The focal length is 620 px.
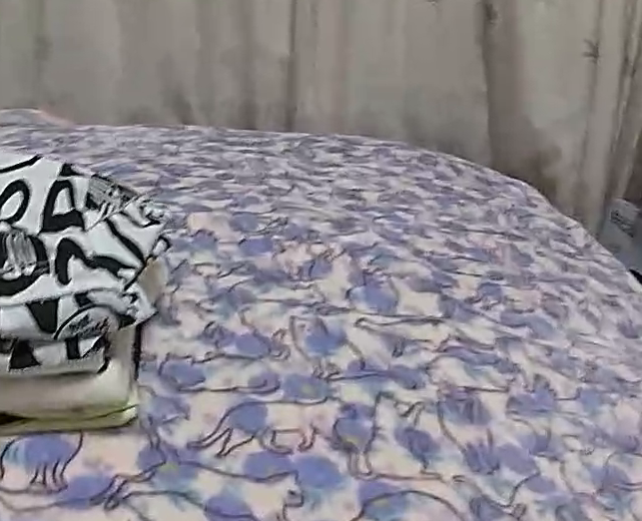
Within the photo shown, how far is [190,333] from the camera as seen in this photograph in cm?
62.5

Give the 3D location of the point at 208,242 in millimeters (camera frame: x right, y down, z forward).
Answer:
(-145, -25, 800)

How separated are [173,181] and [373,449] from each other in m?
0.62

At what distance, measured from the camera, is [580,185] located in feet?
4.71

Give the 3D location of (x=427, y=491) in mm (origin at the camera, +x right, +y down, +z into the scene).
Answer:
(96, 189, 492)

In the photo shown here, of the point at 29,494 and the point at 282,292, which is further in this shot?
the point at 282,292

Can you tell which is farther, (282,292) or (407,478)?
(282,292)

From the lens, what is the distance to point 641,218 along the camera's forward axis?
1416mm

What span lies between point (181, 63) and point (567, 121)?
899mm

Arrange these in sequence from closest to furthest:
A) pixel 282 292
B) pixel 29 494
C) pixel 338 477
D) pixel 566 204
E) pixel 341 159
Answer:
pixel 29 494, pixel 338 477, pixel 282 292, pixel 341 159, pixel 566 204

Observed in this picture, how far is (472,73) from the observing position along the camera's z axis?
1485mm

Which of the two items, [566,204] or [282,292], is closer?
[282,292]

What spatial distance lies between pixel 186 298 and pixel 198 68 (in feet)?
2.86

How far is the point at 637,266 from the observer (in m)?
1.41

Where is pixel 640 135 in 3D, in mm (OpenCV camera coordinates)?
(833, -376, 1434)

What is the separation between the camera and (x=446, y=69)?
1.47m

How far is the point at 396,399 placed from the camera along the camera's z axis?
1.951 feet

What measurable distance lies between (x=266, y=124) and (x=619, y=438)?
1.08m

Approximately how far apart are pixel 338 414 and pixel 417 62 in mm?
1114

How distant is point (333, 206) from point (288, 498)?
0.62m

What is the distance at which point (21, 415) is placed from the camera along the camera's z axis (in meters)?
0.46

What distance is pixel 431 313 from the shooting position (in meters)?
0.76

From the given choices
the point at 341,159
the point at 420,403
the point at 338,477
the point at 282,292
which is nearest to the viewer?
the point at 338,477
